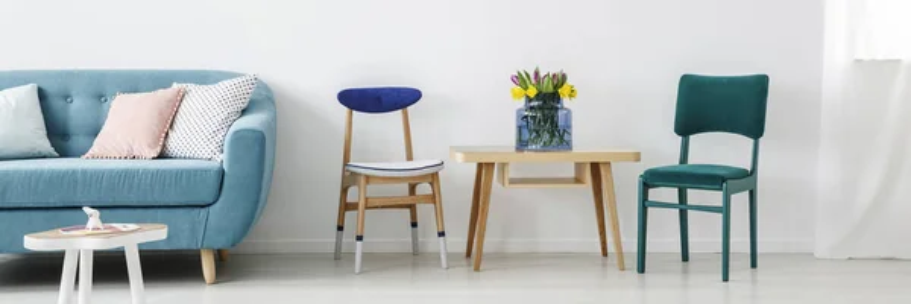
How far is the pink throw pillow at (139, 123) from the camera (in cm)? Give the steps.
Edges: (82, 157), (183, 88)
Physical size ≈ 43.9 cm
Apparent size = √((183 − 82)² + (157 − 88)²) = 122 px
Focal length ≈ 1080 px
Depth = focal length × physical size ÷ apparent size = 1080 × 43.9 ÷ 122 = 388.6 cm
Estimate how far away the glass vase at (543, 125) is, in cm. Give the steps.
Edges: (515, 122), (572, 122)
Physical size ≈ 20.9 cm
Apparent size = 572 − 515 = 57 px
Depth = focal length × physical size ÷ apparent size = 1080 × 20.9 ÷ 57 = 396.0 cm
